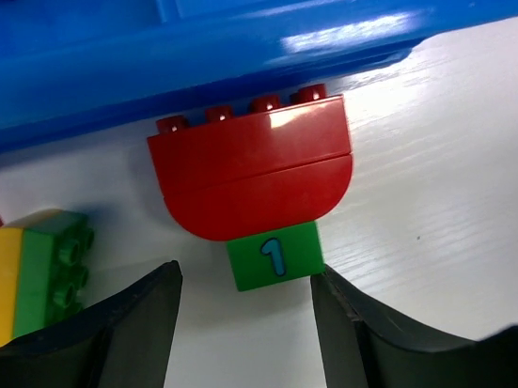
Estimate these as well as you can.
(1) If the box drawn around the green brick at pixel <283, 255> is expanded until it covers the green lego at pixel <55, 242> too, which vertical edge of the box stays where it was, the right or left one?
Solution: right
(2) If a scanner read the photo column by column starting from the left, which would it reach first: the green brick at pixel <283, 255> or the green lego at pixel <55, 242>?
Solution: the green lego
